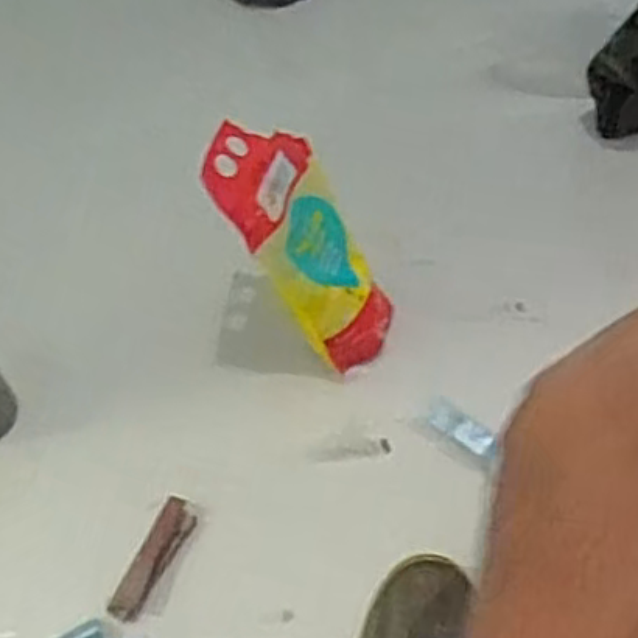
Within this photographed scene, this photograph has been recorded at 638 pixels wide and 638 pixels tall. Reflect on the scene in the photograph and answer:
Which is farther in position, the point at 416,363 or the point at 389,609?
the point at 416,363

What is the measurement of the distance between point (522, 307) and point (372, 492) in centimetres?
24.1

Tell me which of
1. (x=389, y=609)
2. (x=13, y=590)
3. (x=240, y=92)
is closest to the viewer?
(x=389, y=609)

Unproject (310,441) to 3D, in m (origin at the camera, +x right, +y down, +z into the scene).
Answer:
(-0.008, 0.109, 0.885)

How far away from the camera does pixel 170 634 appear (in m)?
0.79

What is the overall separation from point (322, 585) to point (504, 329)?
0.30 m

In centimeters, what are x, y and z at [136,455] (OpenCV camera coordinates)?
(-16.2, 12.0, 87.5)

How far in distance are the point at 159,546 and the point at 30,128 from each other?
1.786 feet

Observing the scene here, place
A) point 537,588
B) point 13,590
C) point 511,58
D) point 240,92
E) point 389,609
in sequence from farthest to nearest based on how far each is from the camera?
point 240,92 → point 511,58 → point 13,590 → point 389,609 → point 537,588

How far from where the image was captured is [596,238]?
1.24 meters

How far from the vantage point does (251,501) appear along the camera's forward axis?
854mm

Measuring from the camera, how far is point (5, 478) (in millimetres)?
866

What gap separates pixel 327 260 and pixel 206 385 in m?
0.17

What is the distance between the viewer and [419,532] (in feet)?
2.73

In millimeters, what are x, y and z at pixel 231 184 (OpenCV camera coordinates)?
(-71, -109, 783)

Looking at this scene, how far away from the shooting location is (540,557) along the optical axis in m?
0.23

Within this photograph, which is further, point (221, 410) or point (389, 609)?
point (221, 410)

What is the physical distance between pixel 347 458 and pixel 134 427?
0.19 metres

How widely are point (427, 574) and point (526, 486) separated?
541 millimetres

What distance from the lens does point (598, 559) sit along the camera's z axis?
0.23 metres

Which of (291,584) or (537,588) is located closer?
(537,588)

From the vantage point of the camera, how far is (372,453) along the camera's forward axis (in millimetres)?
879

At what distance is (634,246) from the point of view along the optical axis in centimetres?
124.7
